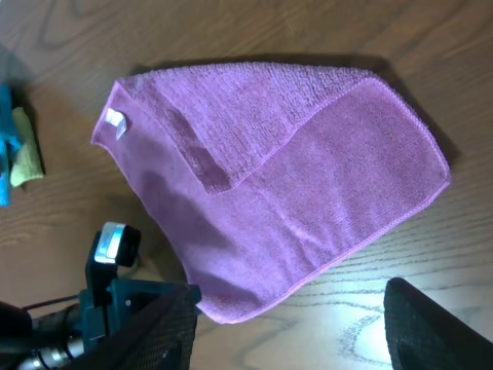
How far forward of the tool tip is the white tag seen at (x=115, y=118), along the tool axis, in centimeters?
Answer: 31.8 cm
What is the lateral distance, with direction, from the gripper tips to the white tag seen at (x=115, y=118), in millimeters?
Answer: left 201 mm
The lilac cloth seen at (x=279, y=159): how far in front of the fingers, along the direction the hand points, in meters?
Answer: 0.213 m
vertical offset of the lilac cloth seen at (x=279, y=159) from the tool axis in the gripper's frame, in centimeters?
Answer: down 3.5 cm
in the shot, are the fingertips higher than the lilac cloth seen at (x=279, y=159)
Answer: no
